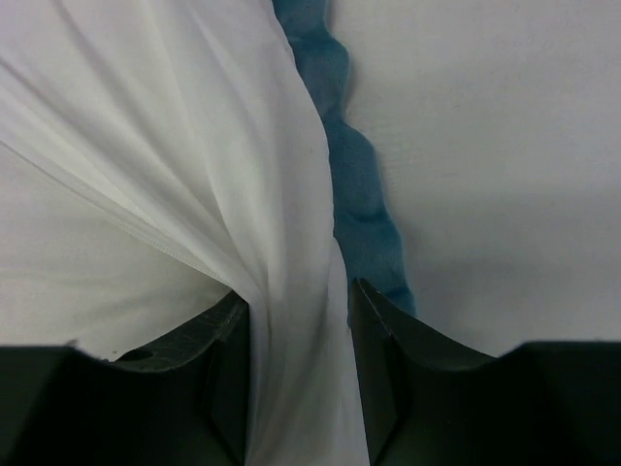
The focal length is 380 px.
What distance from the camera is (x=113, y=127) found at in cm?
17.5

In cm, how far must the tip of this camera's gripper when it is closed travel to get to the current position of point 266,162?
4.9

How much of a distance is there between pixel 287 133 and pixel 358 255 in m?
0.071

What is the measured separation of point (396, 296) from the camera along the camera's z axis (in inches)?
7.69

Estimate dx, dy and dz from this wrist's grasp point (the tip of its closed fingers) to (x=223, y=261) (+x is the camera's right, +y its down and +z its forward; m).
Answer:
(-0.031, -0.007, 0.006)

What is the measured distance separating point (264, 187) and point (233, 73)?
0.052m

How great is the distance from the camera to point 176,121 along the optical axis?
0.558 feet

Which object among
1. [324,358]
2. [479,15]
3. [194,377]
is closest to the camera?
[194,377]

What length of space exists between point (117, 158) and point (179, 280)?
6.7 cm

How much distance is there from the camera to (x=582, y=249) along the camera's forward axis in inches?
8.66

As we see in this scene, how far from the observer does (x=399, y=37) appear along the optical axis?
226 millimetres

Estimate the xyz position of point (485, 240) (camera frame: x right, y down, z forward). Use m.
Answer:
(0.107, 0.005, 0.230)

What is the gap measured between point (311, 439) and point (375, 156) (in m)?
0.143

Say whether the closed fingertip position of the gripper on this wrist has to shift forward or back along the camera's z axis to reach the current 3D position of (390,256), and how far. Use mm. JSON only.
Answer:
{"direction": "forward", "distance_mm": 48}

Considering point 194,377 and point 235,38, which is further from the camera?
point 235,38

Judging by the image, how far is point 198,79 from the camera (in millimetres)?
160

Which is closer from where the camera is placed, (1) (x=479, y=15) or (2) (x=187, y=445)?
(2) (x=187, y=445)

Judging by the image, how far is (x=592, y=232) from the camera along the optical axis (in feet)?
0.715

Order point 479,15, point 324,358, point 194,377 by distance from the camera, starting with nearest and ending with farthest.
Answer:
point 194,377 → point 324,358 → point 479,15

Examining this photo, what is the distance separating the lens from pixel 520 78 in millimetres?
218

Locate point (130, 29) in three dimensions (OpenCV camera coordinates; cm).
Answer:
(-8.3, -9.4, 17.6)

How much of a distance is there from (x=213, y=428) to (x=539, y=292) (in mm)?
219

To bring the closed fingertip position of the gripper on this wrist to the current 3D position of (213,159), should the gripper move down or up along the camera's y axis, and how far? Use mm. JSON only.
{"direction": "up", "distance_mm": 48}

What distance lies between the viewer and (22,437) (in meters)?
0.031

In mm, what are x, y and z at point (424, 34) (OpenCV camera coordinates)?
(69, -117, 225)

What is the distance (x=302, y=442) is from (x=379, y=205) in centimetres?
11.9
